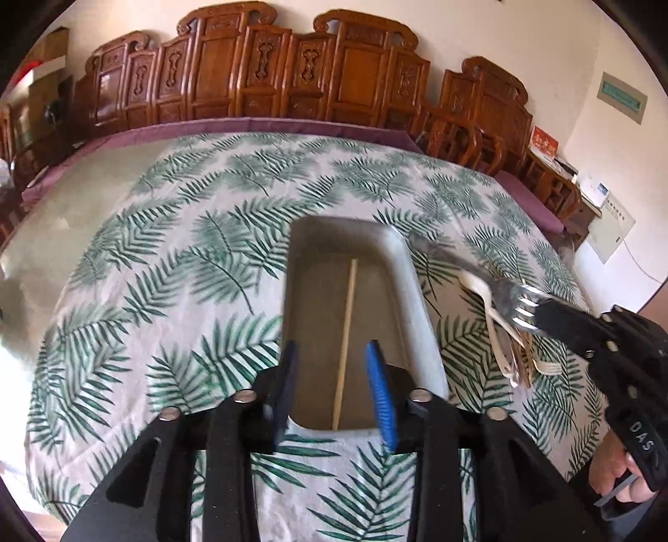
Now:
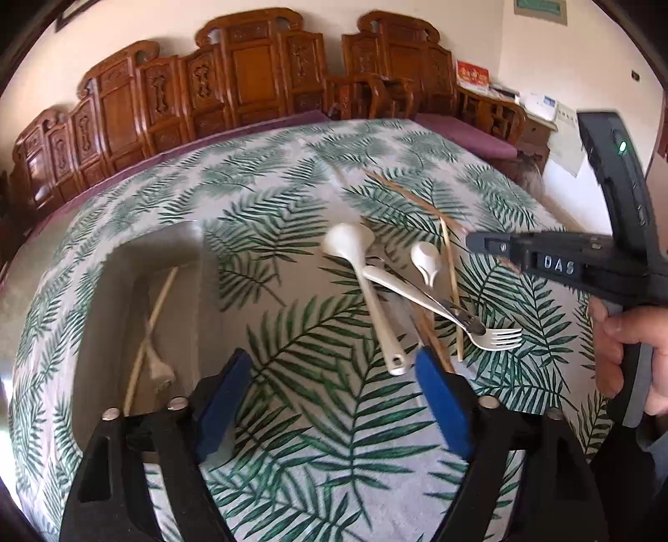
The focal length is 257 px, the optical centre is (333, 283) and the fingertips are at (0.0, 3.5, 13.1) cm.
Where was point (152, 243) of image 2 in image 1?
[335, 226]
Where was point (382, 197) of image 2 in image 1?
[488, 252]
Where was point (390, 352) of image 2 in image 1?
[502, 364]
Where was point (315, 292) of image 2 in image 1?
[458, 313]
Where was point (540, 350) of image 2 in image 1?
[565, 387]
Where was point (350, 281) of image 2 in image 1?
[478, 312]
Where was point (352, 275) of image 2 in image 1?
[481, 309]
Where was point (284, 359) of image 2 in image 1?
[445, 355]
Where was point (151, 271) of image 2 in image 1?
[313, 249]
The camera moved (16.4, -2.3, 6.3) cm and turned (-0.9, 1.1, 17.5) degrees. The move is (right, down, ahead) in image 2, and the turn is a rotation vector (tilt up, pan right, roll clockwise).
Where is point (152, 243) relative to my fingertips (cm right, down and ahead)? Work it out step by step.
Match in image 1: (335, 226)
Lens distortion: too large to triangulate
Depth by eye ≈ 20.9 cm
Right of the camera ≈ -18.2 cm
Down from the camera ≈ -4.0 cm
From the fingertips = (right, down, depth) − fingertips = (-18.2, -4.0, 20.9) − (0.0, 3.5, 13.1) = (-18.2, -7.5, 7.8) cm
Is that point where the fingertips would close? no
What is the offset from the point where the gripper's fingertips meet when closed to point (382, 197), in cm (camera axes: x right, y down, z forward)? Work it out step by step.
Match in image 1: (488, 252)
Lens distortion: too large to triangulate
Depth by eye ≈ 31.9 cm
Right of the camera ≈ 6.4 cm
Down from the camera ≈ -11.3 cm
From the fingertips = (right, down, depth) − fingertips = (6.4, -11.3, 31.9) − (0.0, 3.5, 13.1) = (6.4, -14.8, 18.8) cm
Is that point where the fingertips would close? no
